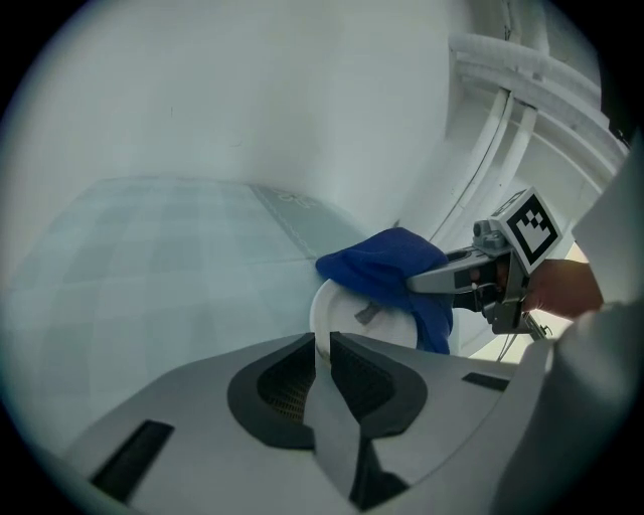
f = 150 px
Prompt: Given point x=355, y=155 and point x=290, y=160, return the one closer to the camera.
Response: Point x=290, y=160.

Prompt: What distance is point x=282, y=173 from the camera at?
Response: 17.6 inches.

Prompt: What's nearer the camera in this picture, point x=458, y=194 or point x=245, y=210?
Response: Point x=245, y=210.

